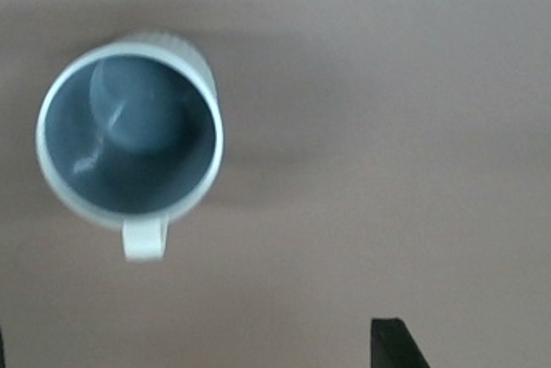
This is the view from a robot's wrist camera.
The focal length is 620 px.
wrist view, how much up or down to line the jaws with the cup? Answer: up by 1.7 centimeters
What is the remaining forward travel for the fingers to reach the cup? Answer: ~21.4 centimeters
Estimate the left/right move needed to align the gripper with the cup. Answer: left by 4.6 centimeters
